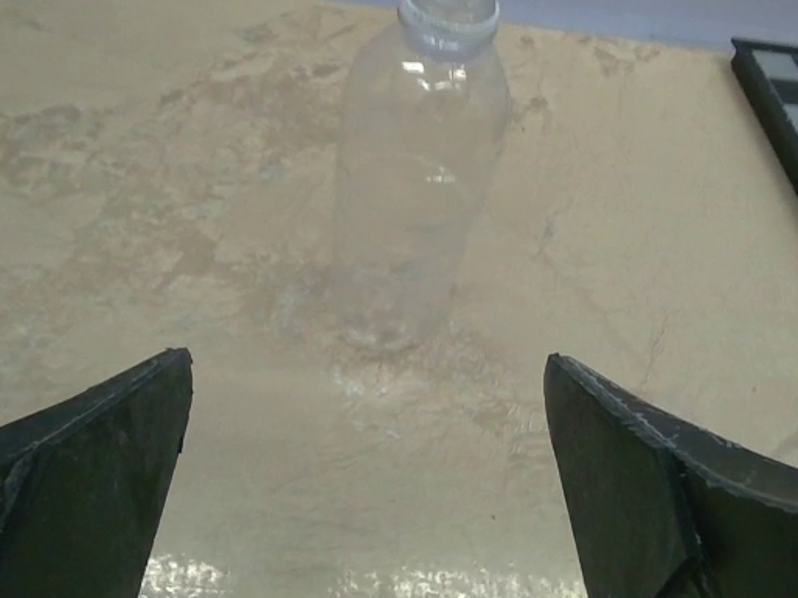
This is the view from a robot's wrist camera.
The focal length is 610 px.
Operator: Follow the gripper's pointing line: does it get within 0.05 m of the bottle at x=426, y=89?
Robot: yes
Operator: distance from camera to the bottle in metres?
Robot: approximately 0.200 m
